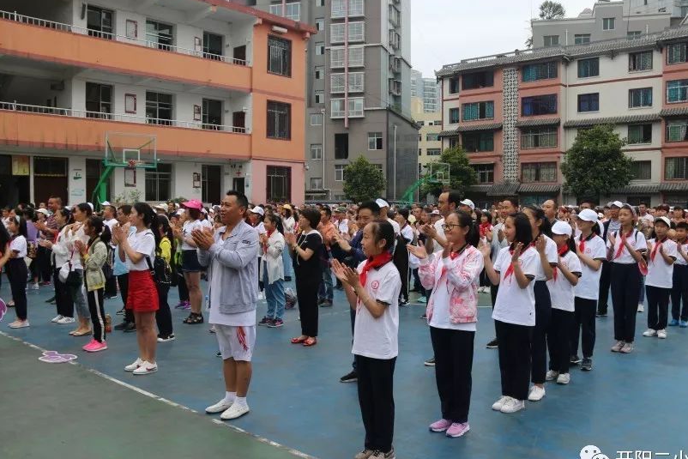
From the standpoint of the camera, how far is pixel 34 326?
8799 mm

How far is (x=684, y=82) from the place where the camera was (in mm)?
36629

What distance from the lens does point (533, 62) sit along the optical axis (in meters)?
40.8

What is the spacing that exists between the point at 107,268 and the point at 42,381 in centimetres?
249

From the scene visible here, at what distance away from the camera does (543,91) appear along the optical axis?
40761 mm

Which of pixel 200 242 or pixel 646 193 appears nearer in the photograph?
pixel 200 242

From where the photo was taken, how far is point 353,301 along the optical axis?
436cm

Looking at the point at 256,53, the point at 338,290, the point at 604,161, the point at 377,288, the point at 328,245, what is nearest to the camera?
the point at 377,288

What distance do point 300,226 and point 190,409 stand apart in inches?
135

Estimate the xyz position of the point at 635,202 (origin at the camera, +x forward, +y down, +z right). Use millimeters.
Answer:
(38471, -1648, 18071)

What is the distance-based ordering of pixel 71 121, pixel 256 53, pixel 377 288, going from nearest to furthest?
pixel 377 288 < pixel 71 121 < pixel 256 53

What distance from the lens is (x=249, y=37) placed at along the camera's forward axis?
25.0 metres

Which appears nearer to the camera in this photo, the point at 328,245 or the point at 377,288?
the point at 377,288

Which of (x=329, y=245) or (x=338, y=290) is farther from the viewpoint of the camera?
(x=338, y=290)

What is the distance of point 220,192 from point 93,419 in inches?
840

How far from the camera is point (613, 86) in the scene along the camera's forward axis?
3935cm

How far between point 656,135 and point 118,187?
3184 cm

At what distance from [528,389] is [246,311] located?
271 centimetres

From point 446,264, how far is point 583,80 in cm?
3966

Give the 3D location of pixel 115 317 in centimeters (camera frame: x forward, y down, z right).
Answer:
(967, 139, -365)

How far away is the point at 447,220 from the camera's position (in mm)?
4927

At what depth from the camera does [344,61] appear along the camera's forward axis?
46.7 metres

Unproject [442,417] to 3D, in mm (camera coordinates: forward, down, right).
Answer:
(5169, 1585, 828)
